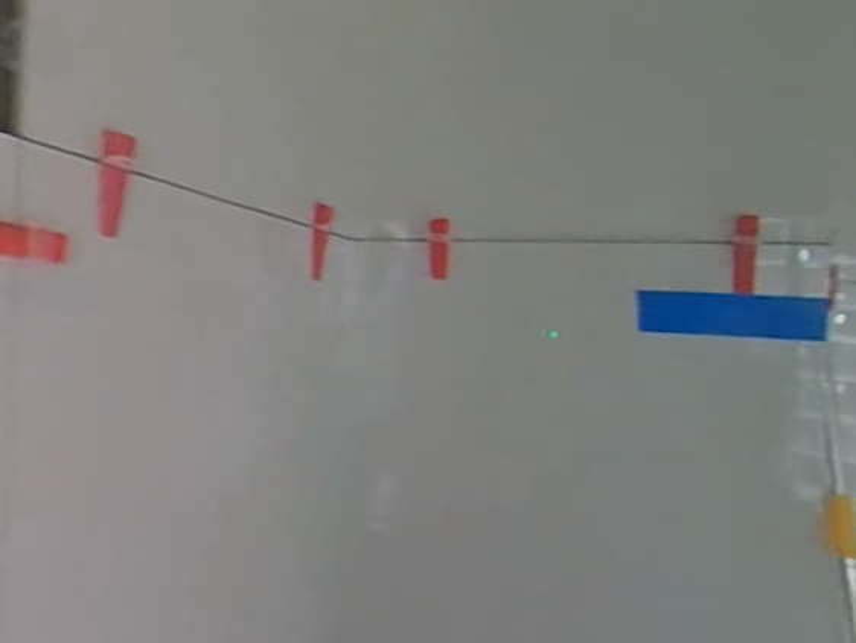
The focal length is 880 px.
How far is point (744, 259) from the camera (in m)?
0.858
